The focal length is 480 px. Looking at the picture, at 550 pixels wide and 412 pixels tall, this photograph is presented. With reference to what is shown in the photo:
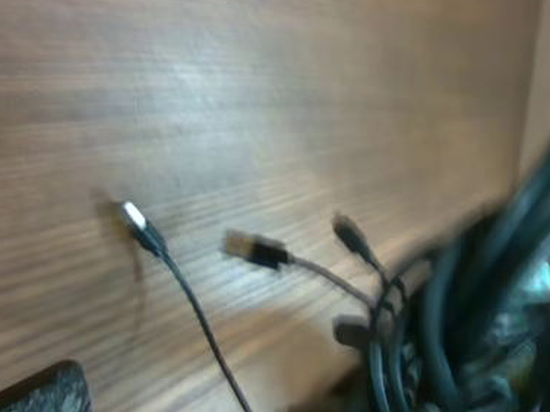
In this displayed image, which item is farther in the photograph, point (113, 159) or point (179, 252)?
point (179, 252)

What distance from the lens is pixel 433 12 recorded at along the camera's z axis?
458 mm

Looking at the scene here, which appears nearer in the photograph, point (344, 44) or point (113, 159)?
point (113, 159)

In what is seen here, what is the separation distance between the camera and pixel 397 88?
432 millimetres

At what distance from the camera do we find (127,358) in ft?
0.877

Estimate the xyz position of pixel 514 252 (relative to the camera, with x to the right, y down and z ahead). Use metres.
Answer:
(0.070, 0.013, 0.132)

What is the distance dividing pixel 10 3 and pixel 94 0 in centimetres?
3.4

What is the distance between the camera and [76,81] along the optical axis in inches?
8.66

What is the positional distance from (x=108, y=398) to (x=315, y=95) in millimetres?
235

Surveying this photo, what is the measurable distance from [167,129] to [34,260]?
91mm

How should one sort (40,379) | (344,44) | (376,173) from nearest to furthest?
(40,379) < (344,44) < (376,173)

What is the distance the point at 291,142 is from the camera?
13.25 inches

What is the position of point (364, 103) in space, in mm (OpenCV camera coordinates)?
(76, -87, 397)

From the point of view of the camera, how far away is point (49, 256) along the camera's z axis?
8.84 inches

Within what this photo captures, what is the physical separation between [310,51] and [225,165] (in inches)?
4.20

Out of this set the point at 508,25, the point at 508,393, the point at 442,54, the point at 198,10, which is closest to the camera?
the point at 508,393

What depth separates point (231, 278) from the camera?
31.7 centimetres

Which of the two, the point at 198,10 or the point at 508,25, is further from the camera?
the point at 508,25

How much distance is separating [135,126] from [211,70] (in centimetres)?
5.7

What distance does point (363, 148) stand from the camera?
0.408 m

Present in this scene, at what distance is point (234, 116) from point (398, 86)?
0.207m

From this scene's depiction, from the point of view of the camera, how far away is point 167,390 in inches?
11.52

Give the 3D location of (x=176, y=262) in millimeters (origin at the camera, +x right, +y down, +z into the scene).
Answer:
(-56, 33, 280)
